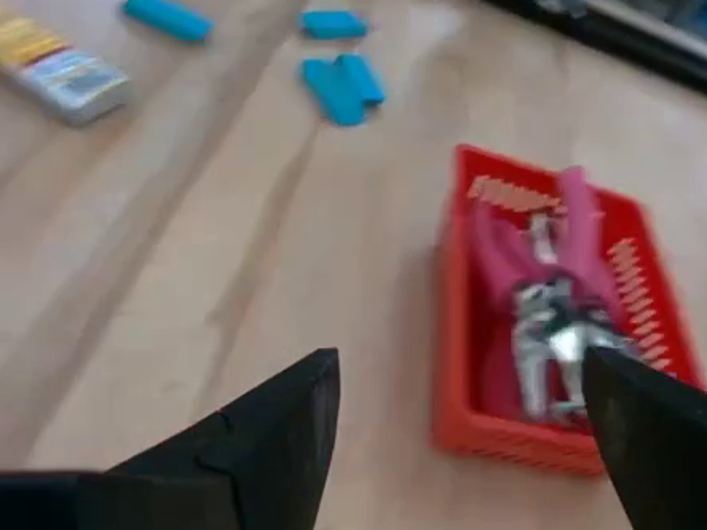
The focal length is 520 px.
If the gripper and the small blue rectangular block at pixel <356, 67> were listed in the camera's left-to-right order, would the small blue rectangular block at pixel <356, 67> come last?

no

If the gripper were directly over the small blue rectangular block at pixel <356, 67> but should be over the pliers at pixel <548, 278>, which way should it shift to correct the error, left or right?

right

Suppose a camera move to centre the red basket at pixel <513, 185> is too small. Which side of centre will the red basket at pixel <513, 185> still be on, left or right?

right

